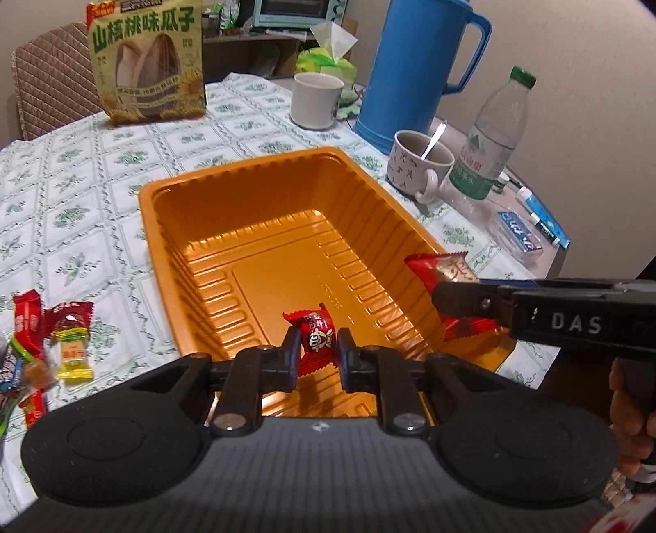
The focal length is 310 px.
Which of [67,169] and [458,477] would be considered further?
[67,169]

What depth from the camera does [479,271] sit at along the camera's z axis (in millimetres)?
328

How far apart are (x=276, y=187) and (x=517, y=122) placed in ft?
0.98

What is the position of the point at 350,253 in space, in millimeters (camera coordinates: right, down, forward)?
(31, -7, 312)

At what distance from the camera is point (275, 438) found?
5.5 cm

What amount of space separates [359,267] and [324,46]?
1.910ft

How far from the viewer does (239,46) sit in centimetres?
113.1

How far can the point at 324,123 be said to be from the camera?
1.563 ft

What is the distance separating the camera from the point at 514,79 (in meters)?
0.26

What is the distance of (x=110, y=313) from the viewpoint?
0.22 meters

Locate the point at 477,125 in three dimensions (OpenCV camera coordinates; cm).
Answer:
(19.8, -16.8, 32.0)

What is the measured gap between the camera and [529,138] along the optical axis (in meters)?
0.74

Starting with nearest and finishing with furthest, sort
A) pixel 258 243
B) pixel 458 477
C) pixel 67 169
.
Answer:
pixel 458 477 < pixel 258 243 < pixel 67 169

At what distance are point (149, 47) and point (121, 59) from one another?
5.1cm

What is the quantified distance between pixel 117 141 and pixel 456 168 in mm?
517

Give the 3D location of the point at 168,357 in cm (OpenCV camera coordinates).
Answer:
(-11.7, 7.6, 20.8)

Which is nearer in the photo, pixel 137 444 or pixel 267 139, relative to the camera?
pixel 137 444

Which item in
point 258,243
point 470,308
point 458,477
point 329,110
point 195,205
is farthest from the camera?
point 329,110

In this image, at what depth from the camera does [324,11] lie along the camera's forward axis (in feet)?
3.36

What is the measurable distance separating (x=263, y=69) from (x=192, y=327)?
52.99 inches

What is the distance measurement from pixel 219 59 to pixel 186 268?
4.387ft

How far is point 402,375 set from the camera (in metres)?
0.08
